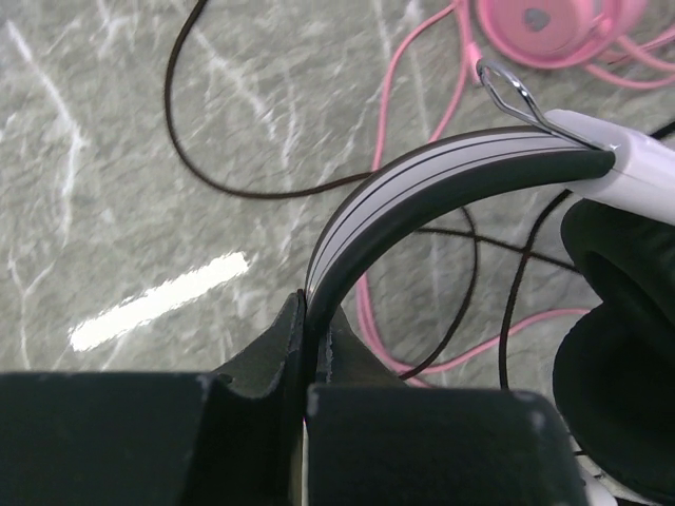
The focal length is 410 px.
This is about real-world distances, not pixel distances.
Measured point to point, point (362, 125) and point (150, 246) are 17.6 cm apart.
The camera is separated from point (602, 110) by 32.8 cm.
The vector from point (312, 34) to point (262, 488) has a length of 31.8 cm.
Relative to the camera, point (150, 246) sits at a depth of 28.9 cm.
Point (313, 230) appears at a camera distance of 30.1 cm.
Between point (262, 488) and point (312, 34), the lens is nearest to point (262, 488).
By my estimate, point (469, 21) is 31.6 cm from the camera.
